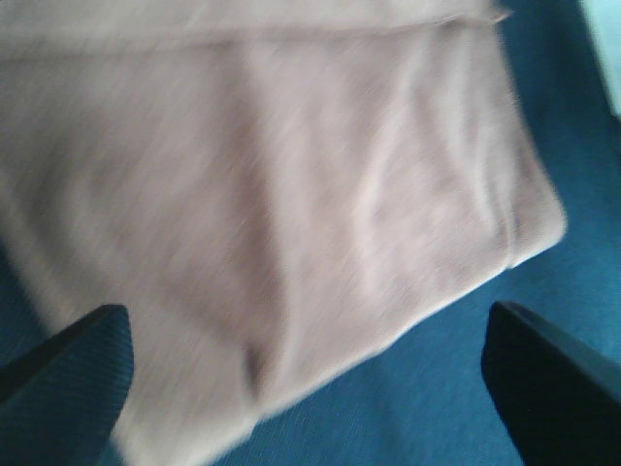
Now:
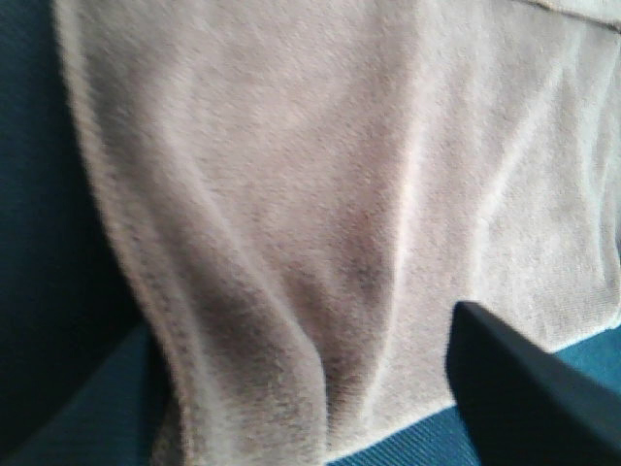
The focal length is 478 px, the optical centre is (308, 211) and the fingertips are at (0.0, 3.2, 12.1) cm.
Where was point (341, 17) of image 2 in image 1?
[197, 101]
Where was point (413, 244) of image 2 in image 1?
[302, 246]
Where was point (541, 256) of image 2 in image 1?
[431, 225]
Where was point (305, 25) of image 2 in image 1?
[171, 114]
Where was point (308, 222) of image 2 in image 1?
[204, 259]
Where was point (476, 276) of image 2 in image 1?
[368, 257]
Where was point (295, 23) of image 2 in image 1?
[163, 114]
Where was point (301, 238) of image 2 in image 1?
[200, 271]
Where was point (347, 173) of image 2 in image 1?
[229, 213]
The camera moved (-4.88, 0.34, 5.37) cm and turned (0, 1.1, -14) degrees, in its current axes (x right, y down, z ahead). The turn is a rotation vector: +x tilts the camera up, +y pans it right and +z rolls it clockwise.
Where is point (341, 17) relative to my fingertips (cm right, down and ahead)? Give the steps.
Match in image 1: (197, 101)
Lens distortion: small
With the camera's turn undone = (197, 101) rotated by (0, -1.1, 14) degrees = (217, 76)
Disparity in x = 217 - 341 = -124 px
Pixels from centre = 217 - 308 = -91 px
Depth = (focal length * move right - pixels from centre * move ahead) / disparity = (478 * (-4.88) - (-91) * 5.37) / (-124) = (-2332.64 - (-488.67)) / (-124) = -1843.97 / (-124) = 14.9 cm
Right of the camera = (x - centre x) * depth / focal length = (341 - 308) * 14.9 / 478 = 1.0 cm
Down from the camera = (y - centre y) * depth / focal length = (17 - 211) * 14.9 / 478 = -6.0 cm
From the fingertips = (right, down, depth) - fingertips = (1.0, -6.0, 14.9) - (0.0, 3.2, 12.1) = (1.0, -9.2, 2.8) cm
Between the fingers? no
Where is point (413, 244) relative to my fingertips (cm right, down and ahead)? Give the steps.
Match in image 1: (302, 246)
Lens distortion: small
With the camera's turn undone = (302, 246) rotated by (0, -1.1, 14) degrees = (285, 242)
Disparity in x = 285 - 413 = -128 px
Pixels from centre = 285 - 308 = -23 px
Depth = (focal length * move right - pixels from centre * move ahead) / disparity = (478 * (-4.88) - (-23) * 5.37) / (-128) = (-2332.64 - (-123.51)) / (-128) = -2209.13 / (-128) = 17.3 cm
Right of the camera = (x - centre x) * depth / focal length = (413 - 308) * 17.3 / 478 = 3.8 cm
Down from the camera = (y - centre y) * depth / focal length = (244 - 211) * 17.3 / 478 = 1.2 cm
From the fingertips = (right, down, depth) - fingertips = (3.8, 1.2, 17.3) - (0.0, 3.2, 12.1) = (3.8, -2.0, 5.2) cm
Between the fingers? no
